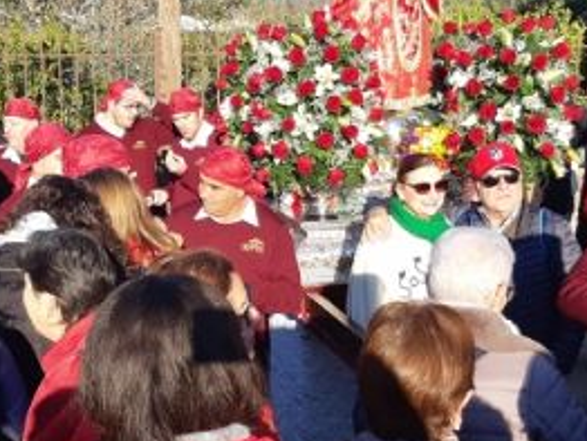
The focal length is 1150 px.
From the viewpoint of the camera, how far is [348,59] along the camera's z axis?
786cm

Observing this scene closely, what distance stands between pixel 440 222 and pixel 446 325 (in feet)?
7.91

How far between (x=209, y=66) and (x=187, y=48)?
379mm

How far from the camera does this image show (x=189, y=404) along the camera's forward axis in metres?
2.00

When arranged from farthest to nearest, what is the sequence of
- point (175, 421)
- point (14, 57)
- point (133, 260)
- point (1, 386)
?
point (14, 57)
point (133, 260)
point (1, 386)
point (175, 421)

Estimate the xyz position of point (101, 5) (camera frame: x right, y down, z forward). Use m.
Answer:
(-3.17, -3.54, 19.17)

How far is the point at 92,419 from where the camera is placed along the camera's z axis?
2065 mm

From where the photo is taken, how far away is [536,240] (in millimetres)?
5053

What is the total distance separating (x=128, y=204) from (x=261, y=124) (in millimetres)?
3201

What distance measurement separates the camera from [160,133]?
8686 millimetres

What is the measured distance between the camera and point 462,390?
2.60m

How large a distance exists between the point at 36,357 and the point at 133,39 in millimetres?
12477

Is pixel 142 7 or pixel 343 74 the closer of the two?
pixel 343 74

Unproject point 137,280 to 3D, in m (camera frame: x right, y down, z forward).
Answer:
(-0.29, 0.11, 2.15)

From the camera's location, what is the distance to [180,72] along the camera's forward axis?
42.7ft

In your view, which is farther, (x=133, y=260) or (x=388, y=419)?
(x=133, y=260)

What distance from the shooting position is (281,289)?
516 cm

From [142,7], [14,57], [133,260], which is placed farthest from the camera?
[142,7]

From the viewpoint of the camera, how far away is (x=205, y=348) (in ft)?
6.70

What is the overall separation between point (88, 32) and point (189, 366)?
1715 centimetres

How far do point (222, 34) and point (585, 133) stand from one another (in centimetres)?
706

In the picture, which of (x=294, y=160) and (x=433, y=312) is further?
(x=294, y=160)

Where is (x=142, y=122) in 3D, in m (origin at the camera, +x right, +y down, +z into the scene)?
(-1.14, -0.74, 8.72)
